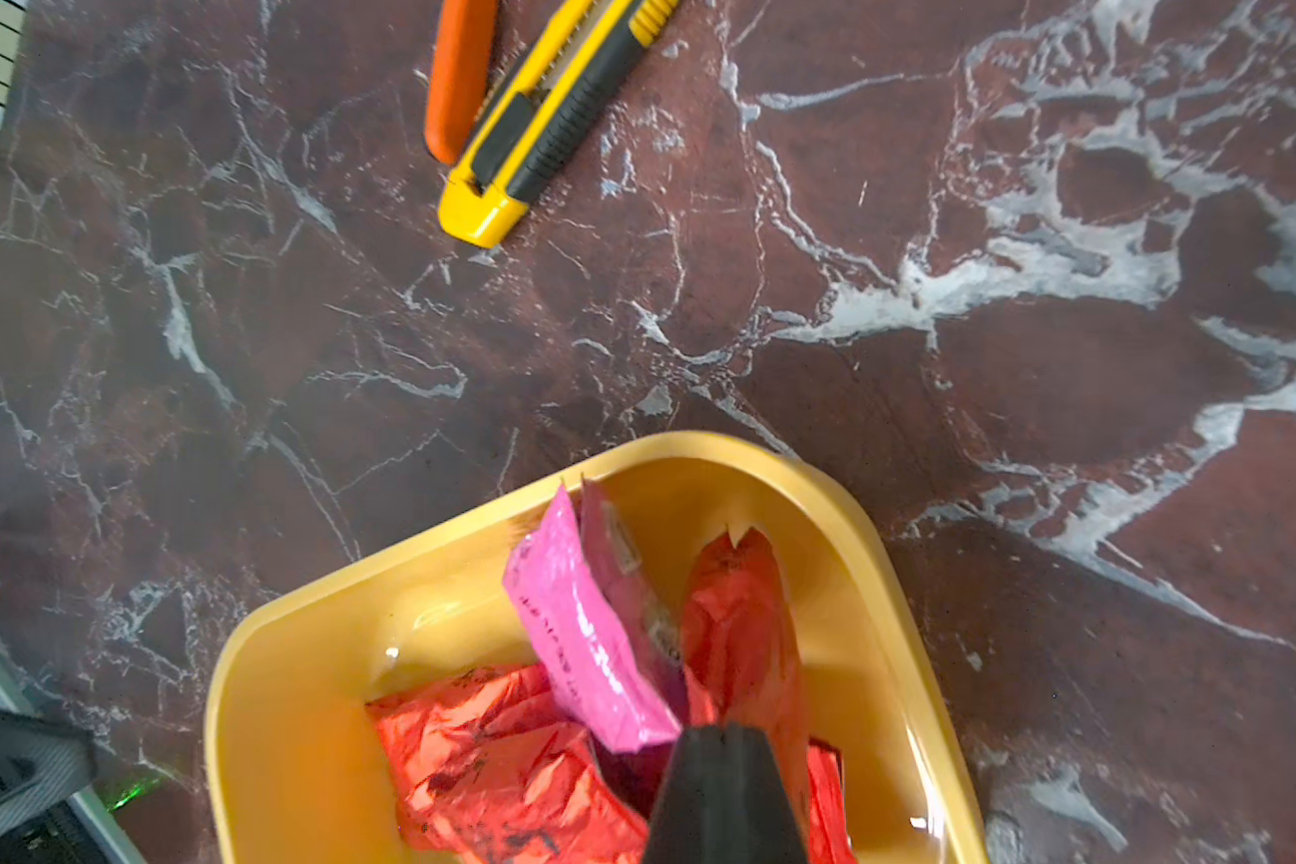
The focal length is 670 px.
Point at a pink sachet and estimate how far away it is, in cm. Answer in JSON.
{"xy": [596, 621], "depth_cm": 15.0}
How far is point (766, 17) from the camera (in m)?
0.223
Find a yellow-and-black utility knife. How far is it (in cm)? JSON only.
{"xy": [549, 97], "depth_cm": 23.4}
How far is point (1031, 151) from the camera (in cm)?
19.1
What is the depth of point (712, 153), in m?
0.230
